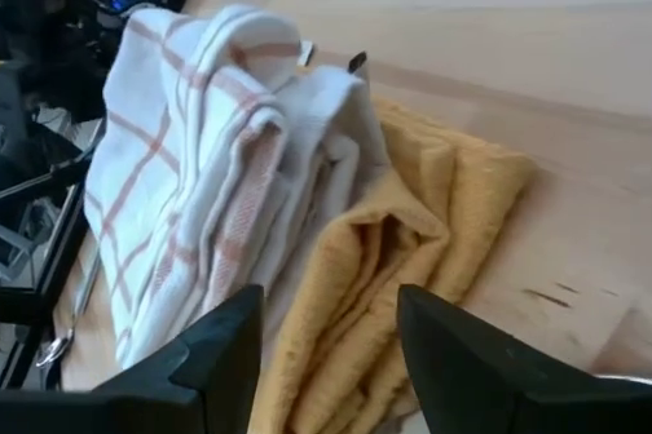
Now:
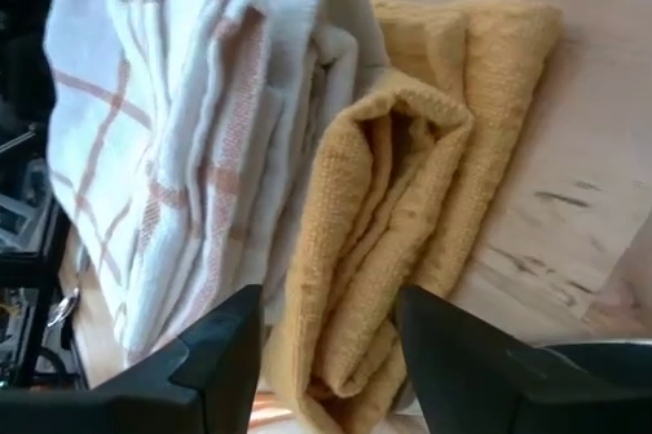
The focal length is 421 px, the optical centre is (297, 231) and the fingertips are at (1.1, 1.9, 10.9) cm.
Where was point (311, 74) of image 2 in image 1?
[316, 170]
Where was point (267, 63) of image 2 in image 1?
[277, 164]
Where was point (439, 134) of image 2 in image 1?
[421, 240]
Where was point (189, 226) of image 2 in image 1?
[196, 279]
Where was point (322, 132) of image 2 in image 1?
[322, 223]
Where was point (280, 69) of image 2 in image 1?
[290, 165]
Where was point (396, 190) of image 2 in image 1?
[379, 279]
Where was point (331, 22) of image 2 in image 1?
[340, 131]
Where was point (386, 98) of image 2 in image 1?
[378, 212]
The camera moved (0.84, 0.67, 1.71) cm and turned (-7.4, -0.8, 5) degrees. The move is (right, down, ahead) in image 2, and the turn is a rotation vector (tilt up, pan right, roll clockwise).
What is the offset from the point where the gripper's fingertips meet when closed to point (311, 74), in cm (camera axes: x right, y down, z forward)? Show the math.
Same point in image 1: (316, 170)
Lens distortion: small
With the camera's turn undone = (316, 170) rotated by (7.4, 0.8, -5) degrees = (315, 111)
Shift in y = 111 − 74 = 37 px
Pixels from centre = 111 − 231 = -120 px
Depth = (focal length × move down − pixels from centre × move ahead) / shift = (421 × 0.67 − (-120) × 1.71) / 37 = (282.07 − (-205.2)) / 37 = 487.27 / 37 = 13.2 cm
Right of the camera = (x − centre x) × depth / focal length = (311 − 297) × 13.2 / 421 = 0.4 cm
Down from the camera = (y − centre y) × depth / focal length = (74 − 231) × 13.2 / 421 = -4.9 cm
Offset = (right, down, depth) − fingertips = (0.4, -4.9, 13.2) − (1.1, 1.9, 10.9) = (-0.7, -6.8, 2.3) cm
Would the fingertips close on that exact spot? no
